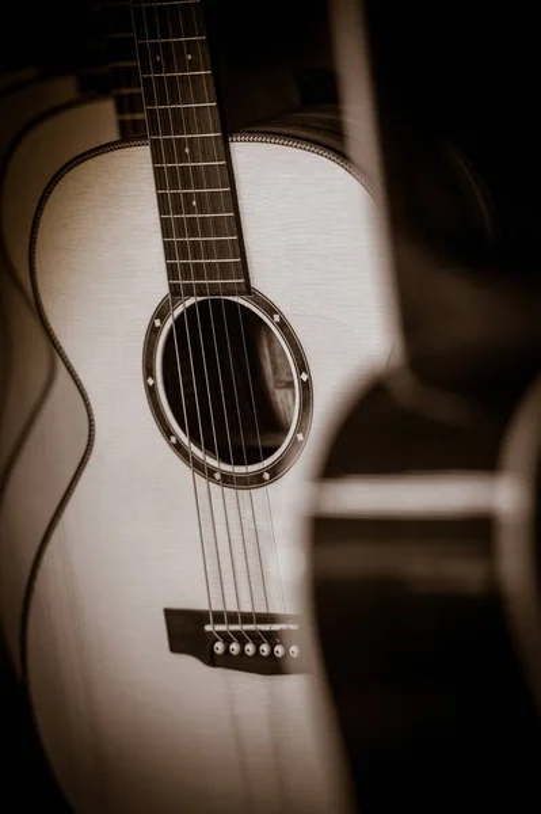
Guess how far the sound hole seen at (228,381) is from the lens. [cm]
Estimated at 93.6 cm.
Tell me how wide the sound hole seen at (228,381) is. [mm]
Approximately 112 mm.
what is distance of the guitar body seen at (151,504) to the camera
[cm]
That's 95.8 cm.
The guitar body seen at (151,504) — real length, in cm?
Roughly 44.8 cm.
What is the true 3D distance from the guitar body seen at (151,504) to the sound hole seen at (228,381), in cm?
Straight line: 9.9 cm.
